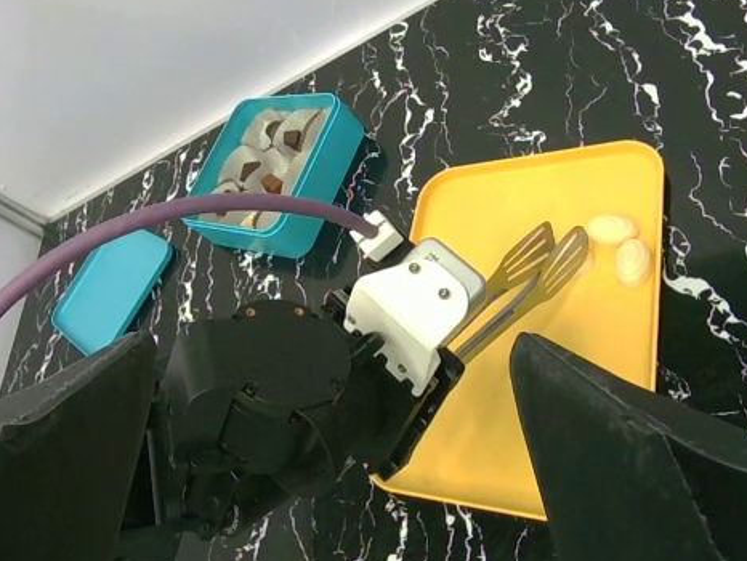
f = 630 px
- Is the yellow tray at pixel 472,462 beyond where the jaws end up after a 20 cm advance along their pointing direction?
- no
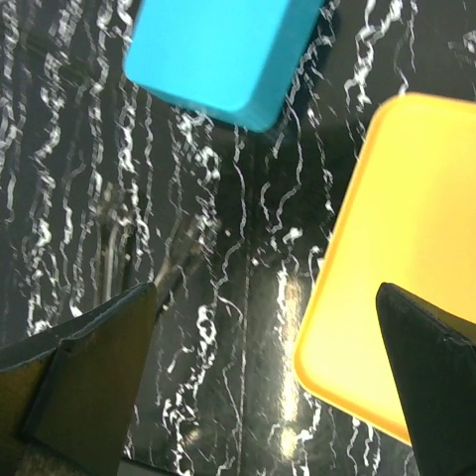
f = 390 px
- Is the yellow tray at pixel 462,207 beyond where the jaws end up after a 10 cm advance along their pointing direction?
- yes
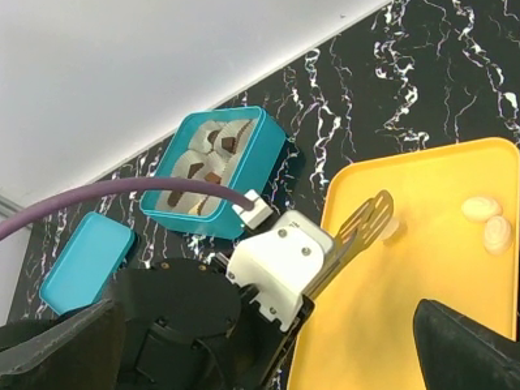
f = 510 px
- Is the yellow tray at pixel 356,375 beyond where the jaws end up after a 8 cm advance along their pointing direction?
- yes
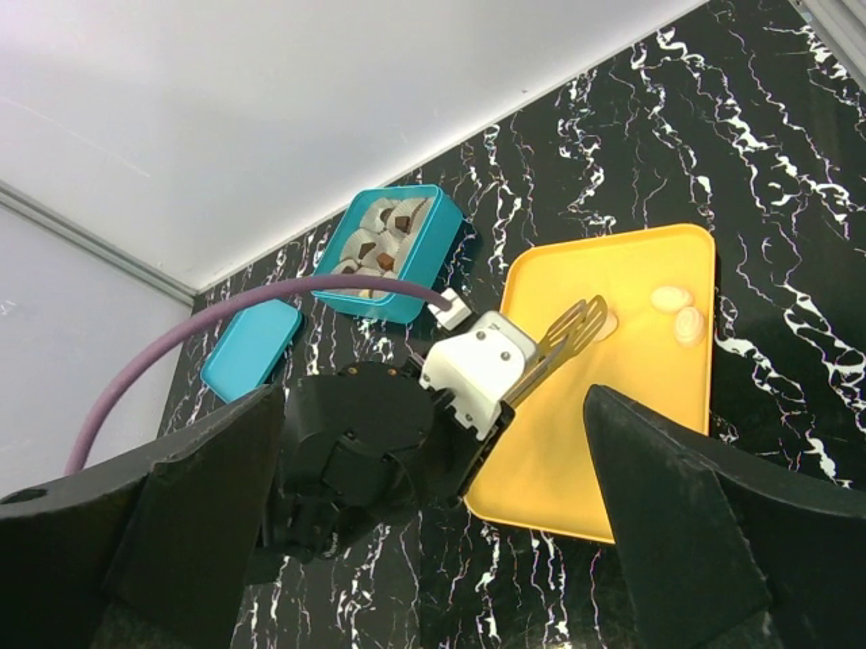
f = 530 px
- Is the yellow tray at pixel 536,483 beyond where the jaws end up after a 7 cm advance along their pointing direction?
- yes
